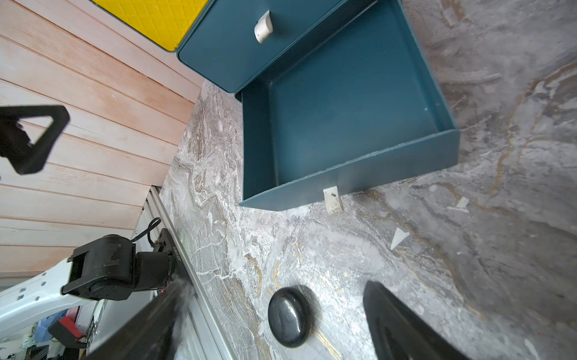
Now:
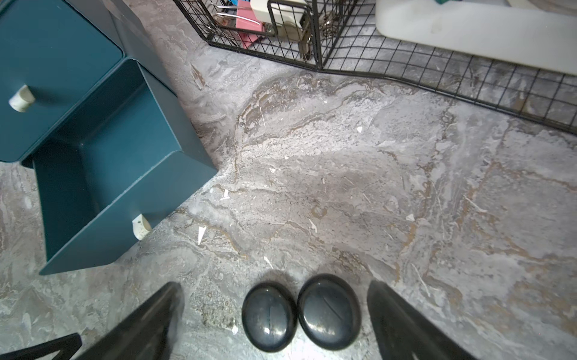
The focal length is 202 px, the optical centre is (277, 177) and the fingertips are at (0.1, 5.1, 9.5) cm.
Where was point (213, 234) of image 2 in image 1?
[420, 249]
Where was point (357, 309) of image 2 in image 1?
out of view
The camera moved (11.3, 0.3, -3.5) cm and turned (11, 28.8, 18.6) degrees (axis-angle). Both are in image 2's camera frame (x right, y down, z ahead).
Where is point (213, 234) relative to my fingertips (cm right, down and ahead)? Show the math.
Same point in image 1: (420, 249)
Lens distortion: small
With the camera's turn undone = (420, 249) rotated by (-11, -28.8, -18.6) degrees = (323, 247)
Disparity in x = 323 - 213 = 110 px
Pixels from centre = 323 - 277 = 46 px
Depth = (focal length * move right - pixels from centre * move ahead) / disparity = (202 * 11.3 - 46 * (-3.5)) / 110 = (2282.6 - (-161)) / 110 = 2443.6 / 110 = 22.2 cm
Right of the camera ~ -7.0 cm
Down from the camera ~ 5.8 cm
From the fingertips = (right, down, depth) - fingertips = (-7.0, 5.8, 22.2) - (0.1, 5.1, 9.5) = (-7.1, 0.7, 12.7) cm
Between the fingers? no
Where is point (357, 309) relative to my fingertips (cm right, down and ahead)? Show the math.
Same point in image 1: out of view, so can't triangulate
Depth ~ 15.3 cm
Right of the camera ~ 6.1 cm
Down from the camera ~ 9.4 cm
From the fingertips = (right, down, depth) - fingertips = (6.1, 9.4, 15.3) - (0.1, 5.1, 9.5) = (6.0, 4.3, 5.8) cm
Between the fingers? no
